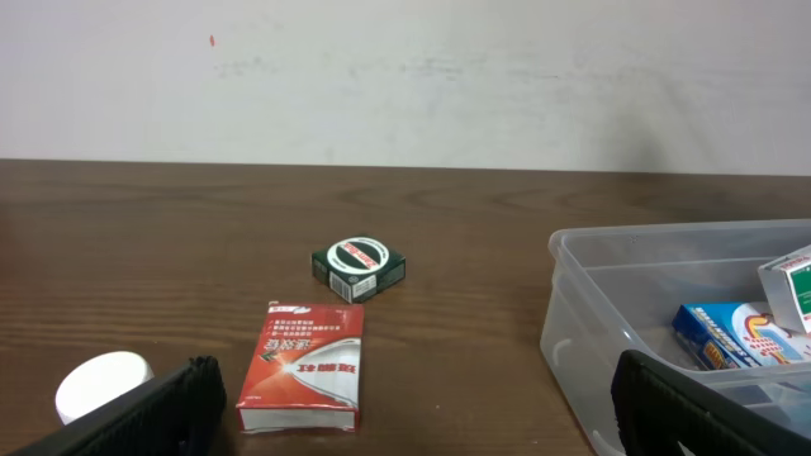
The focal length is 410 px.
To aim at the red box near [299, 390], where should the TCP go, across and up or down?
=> Left 66 mm / down 125 mm
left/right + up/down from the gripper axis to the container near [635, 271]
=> Right 174 mm / down 96 mm
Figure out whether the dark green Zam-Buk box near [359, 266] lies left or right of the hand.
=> Left
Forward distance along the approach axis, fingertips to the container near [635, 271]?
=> 199 mm
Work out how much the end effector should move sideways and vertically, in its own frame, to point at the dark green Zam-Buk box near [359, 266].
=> Left 44 mm / down 117 mm
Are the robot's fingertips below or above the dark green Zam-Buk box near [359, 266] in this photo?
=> Below
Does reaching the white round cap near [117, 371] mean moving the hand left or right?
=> Left
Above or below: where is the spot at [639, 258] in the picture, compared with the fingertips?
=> Above
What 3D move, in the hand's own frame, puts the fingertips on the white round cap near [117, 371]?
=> Left 118 mm / down 52 mm / forward 52 mm
